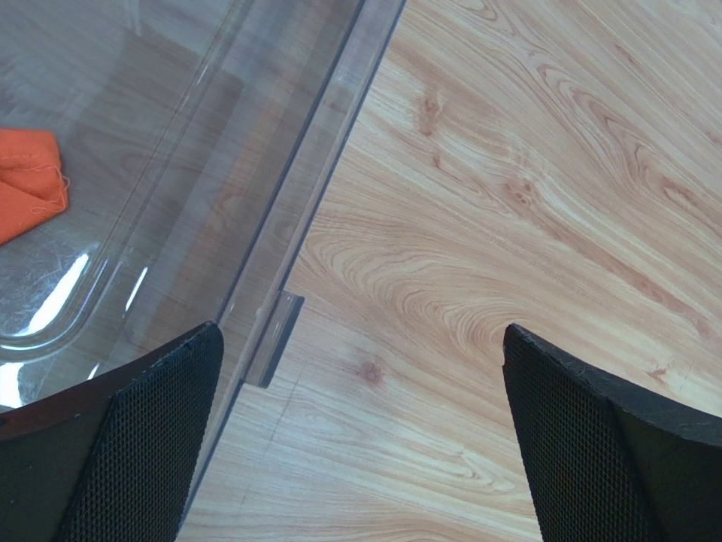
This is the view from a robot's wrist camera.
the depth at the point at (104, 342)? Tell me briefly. I'd estimate 0.229 meters.
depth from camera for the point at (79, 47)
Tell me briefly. Estimated at 0.235 meters.
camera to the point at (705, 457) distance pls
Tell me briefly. 0.061 meters from the camera.
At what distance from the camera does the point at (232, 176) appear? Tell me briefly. Roughly 0.261 meters from the viewpoint.
